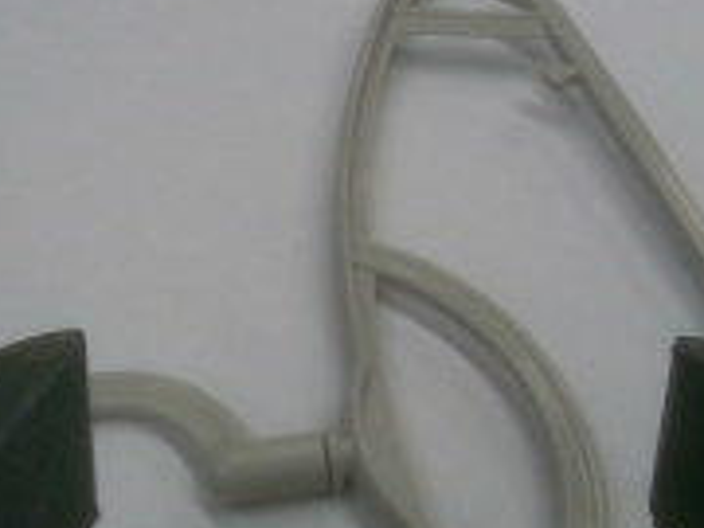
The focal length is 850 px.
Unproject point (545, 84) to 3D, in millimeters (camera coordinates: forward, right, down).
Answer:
(280, 61, -57)

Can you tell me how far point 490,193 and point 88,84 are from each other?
131mm

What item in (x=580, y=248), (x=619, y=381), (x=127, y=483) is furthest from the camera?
(x=580, y=248)

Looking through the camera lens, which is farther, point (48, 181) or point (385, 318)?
point (48, 181)

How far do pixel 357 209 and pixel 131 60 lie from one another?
103mm

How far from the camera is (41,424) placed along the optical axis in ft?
0.27

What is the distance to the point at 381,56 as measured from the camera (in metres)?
0.28

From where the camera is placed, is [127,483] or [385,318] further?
[385,318]

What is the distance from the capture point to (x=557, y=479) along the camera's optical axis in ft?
0.59

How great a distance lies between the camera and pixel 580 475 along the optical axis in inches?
6.96

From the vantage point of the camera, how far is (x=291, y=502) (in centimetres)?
17.4

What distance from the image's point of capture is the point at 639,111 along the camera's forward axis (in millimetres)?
275

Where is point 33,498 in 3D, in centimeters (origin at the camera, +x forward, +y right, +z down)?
(7.9, -3.1, 2.3)

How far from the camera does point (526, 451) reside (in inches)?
7.34

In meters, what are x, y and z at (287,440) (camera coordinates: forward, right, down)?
(0.174, -0.014, 0.037)

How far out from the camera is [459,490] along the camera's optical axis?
179 mm

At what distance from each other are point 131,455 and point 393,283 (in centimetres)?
7.8

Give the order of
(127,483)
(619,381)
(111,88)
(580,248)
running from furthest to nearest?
(111,88)
(580,248)
(619,381)
(127,483)

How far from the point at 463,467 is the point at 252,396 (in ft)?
0.16

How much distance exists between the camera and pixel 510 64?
28.9 centimetres

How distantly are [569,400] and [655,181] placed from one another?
0.279 feet

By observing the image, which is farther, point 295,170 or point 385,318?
point 295,170
